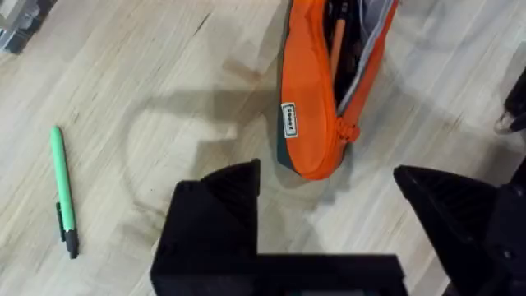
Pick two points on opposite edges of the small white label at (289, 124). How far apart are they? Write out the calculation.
Real span ≈ 3.8 cm
Edge pixels: (287, 103), (291, 137)
Span in pixels = √((291 - 287)² + (137 - 103)²) = 34 px
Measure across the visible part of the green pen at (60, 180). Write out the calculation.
Real span ≈ 14.4 cm
Edge pixels: (52, 127), (72, 258)
Span in pixels = √((72 - 52)² + (258 - 127)²) = 133 px
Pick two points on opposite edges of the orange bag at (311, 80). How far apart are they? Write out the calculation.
Real span ≈ 9.4 cm
Edge pixels: (281, 75), (368, 92)
Span in pixels = √((368 - 281)² + (92 - 75)²) = 89 px
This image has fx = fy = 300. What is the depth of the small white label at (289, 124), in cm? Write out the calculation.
Distance from the camera = focal length × real span / span in pixels = 300 × 3.8 / 34 = 33.5 cm
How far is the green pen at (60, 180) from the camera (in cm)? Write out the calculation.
Distance from the camera = focal length × real span / span in pixels = 300 × 14.4 / 133 = 32.5 cm
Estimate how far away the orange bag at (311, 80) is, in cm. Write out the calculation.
Distance from the camera = focal length × real span / span in pixels = 300 × 9.4 / 89 = 31.7 cm
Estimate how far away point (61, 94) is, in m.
0.328
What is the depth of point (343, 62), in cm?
33.3
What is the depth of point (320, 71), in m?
0.290
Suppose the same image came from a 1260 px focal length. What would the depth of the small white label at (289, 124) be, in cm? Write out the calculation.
Distance from the camera = focal length × real span / span in pixels = 1260 × 3.8 / 34 = 140.8 cm
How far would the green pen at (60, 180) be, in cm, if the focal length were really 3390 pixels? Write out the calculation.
Distance from the camera = focal length × real span / span in pixels = 3390 × 14.4 / 133 = 367.0 cm
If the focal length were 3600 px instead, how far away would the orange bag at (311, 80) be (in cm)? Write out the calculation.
Distance from the camera = focal length × real span / span in pixels = 3600 × 9.4 / 89 = 380.2 cm
